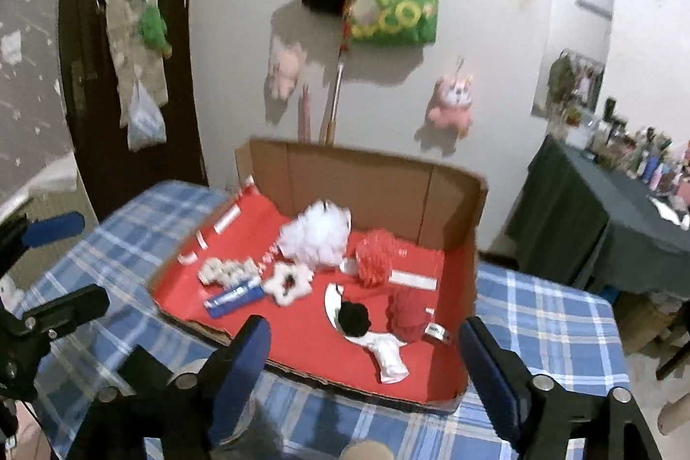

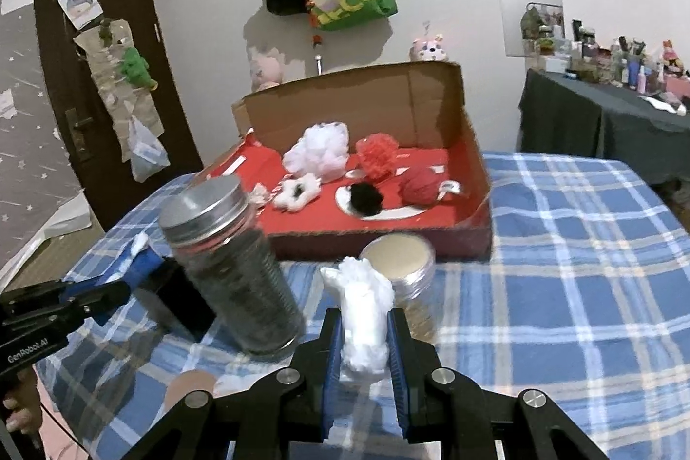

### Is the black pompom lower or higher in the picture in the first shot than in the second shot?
Lower.

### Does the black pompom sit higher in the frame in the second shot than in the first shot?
Yes.

